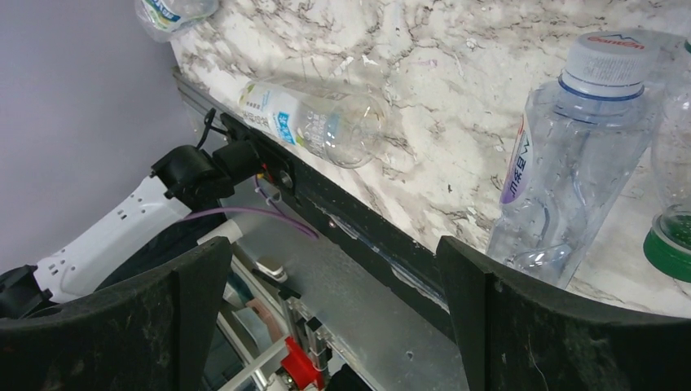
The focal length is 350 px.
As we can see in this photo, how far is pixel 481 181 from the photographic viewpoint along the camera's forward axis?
0.28m

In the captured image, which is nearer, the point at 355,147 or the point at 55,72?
the point at 355,147

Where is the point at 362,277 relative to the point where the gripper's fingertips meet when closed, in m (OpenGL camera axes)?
(0.028, -0.102, -0.387)

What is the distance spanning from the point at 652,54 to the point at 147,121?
0.80 m

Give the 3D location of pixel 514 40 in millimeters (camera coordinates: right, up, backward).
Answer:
(97, 92, -205)

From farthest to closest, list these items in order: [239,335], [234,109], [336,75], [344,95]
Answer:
[239,335] → [234,109] → [336,75] → [344,95]

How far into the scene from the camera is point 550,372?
70 mm

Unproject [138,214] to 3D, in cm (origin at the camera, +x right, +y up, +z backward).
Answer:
(-28.3, -2.2, -47.2)

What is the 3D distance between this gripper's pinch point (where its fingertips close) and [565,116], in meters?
0.12

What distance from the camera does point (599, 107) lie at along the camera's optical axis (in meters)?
0.15

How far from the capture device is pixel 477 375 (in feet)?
0.35

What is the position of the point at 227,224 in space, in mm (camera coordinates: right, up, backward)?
(-332, -73, -973)

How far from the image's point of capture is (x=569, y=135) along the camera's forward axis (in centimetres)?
15.7

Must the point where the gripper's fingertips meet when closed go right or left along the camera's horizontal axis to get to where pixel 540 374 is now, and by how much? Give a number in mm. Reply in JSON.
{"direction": "right", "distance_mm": 48}

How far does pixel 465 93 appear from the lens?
247mm

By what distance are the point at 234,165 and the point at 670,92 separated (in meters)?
0.49

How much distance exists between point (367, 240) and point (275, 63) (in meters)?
0.25

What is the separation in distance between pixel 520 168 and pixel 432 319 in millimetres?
304

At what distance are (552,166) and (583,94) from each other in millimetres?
35

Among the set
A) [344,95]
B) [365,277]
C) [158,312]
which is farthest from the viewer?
[365,277]

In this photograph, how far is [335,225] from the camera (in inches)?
19.92

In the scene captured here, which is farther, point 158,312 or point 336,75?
point 336,75

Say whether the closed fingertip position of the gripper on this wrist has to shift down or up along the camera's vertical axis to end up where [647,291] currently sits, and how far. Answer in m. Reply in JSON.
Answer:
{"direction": "down", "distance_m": 0.041}

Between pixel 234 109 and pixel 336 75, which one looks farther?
pixel 234 109

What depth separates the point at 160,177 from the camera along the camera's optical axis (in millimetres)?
492

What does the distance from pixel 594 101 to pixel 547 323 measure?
125mm

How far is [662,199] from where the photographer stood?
0.19 m
